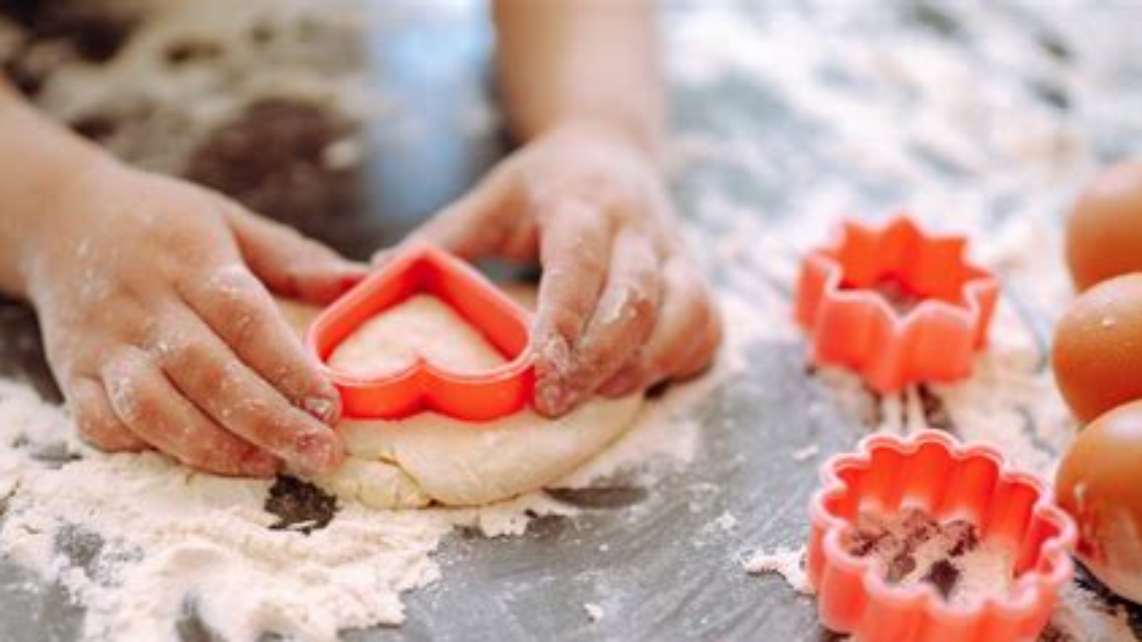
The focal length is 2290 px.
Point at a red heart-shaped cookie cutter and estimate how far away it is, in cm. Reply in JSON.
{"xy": [422, 370], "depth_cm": 58.3}
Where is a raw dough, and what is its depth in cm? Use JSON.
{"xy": [444, 438], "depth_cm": 58.5}
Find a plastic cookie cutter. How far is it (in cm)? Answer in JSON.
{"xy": [921, 602], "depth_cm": 53.1}
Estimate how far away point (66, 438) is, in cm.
59.8
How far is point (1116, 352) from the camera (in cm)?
56.4
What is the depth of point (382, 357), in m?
0.594
